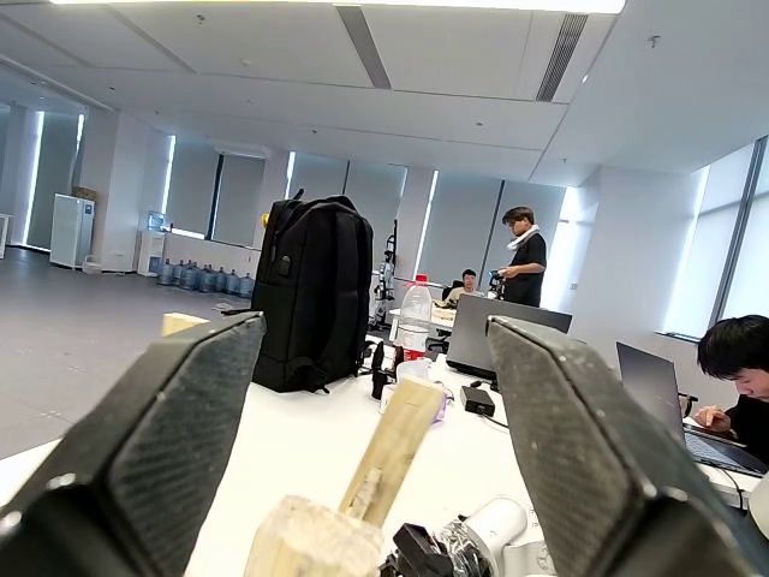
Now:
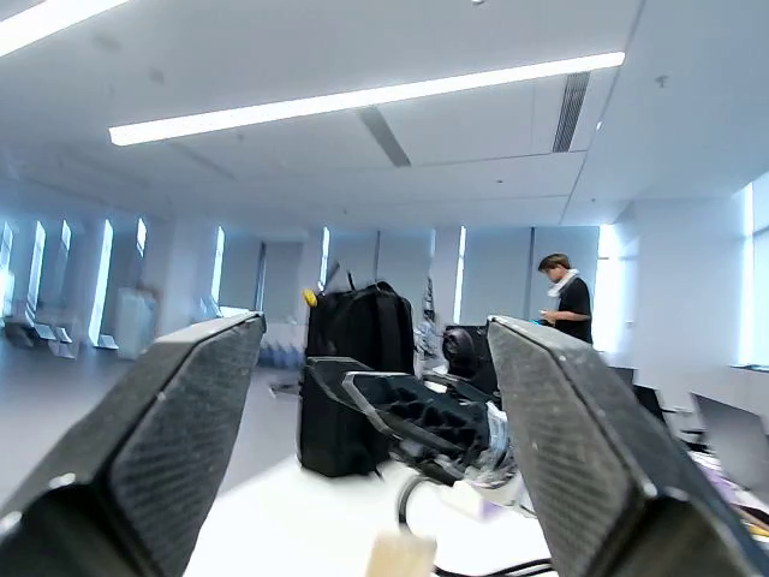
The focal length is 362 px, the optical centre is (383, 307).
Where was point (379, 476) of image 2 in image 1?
[326, 392]
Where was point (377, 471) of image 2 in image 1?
[326, 389]
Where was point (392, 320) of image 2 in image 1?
[351, 238]
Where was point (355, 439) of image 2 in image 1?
[302, 351]
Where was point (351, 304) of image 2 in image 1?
[308, 214]
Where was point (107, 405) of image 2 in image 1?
on the gripper
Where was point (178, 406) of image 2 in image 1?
on the gripper
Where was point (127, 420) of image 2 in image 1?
on the gripper
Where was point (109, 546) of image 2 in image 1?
on the gripper
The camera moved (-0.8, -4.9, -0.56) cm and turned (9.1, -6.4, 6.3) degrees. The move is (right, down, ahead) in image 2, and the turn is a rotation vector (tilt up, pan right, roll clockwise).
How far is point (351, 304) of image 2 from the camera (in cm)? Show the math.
Same point in image 1: (308, 214)
Lens distortion: small
Without the rotation = (308, 214) rotated by (-9.1, 6.4, -6.3) degrees = (345, 281)
Disparity in y = 281 - 304 = -23 px
Pixels from centre = 281 - 307 = -26 px
Depth = (focal length × move down - pixels from centre × move ahead) / disparity = (362 × (-4.9) - (-26) × (-0.56)) / (-23) = (-1773.8 - 14.56) / (-23) = -1788.36 / (-23) = 77.8 cm
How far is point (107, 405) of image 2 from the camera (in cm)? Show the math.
Same point in image 1: it moves with the camera, so can't triangulate
Depth by eye ≈ 5.6 cm
